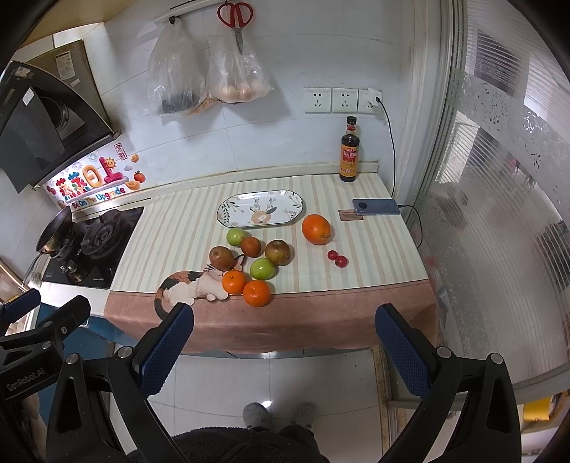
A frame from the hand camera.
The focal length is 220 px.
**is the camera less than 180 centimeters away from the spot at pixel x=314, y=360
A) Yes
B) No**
A)

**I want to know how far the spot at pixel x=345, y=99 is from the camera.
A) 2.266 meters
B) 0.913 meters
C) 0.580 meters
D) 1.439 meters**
C)

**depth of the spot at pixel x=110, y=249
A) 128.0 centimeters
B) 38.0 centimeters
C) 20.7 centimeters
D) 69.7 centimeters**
D)

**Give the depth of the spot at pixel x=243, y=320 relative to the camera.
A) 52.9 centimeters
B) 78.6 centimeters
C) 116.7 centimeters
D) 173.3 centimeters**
A)

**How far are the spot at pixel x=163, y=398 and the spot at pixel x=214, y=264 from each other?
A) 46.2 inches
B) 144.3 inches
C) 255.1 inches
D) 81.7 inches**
A)

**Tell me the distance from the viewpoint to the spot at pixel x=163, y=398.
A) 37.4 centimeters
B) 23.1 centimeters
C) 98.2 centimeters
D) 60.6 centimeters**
C)

